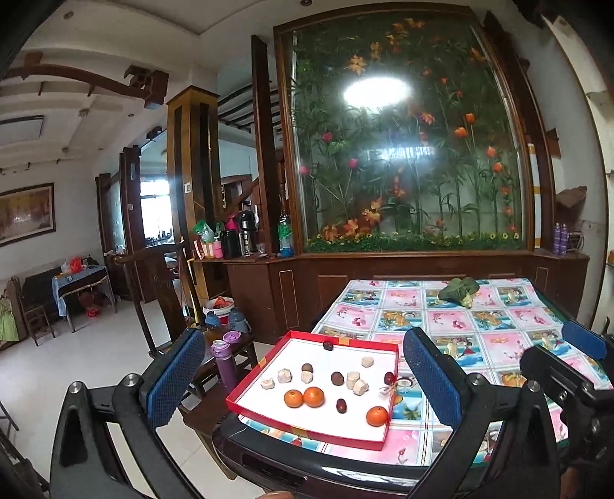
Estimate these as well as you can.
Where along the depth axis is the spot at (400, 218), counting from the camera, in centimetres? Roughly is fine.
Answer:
154 centimetres
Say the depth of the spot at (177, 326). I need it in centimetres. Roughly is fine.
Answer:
110 centimetres
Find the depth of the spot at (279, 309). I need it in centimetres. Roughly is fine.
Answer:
184 centimetres
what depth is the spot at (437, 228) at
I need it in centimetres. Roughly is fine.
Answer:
145 centimetres
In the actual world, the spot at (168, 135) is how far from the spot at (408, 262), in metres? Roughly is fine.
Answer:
2.61 metres
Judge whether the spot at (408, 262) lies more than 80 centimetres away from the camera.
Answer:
Yes
